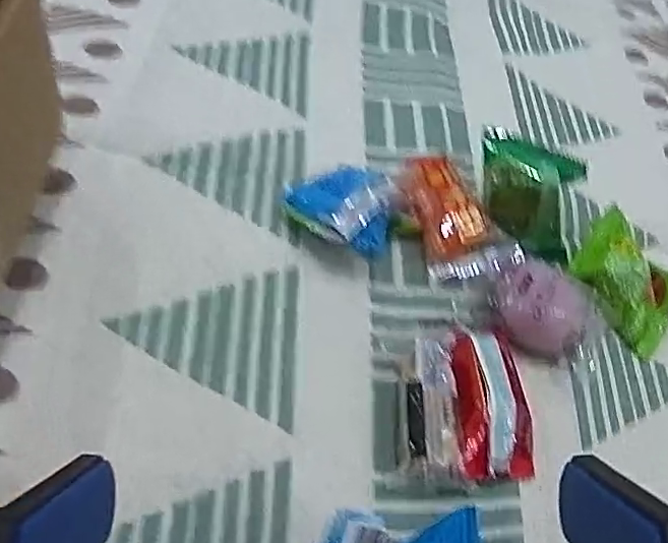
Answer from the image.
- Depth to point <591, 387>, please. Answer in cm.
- 29.8 centimetres
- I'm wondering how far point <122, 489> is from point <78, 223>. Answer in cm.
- 10.9 centimetres
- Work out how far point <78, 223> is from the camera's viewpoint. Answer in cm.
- 28.4 centimetres
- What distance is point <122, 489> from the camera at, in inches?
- 9.0 inches
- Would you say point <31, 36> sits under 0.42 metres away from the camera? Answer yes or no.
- yes
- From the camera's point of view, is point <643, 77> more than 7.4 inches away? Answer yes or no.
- yes
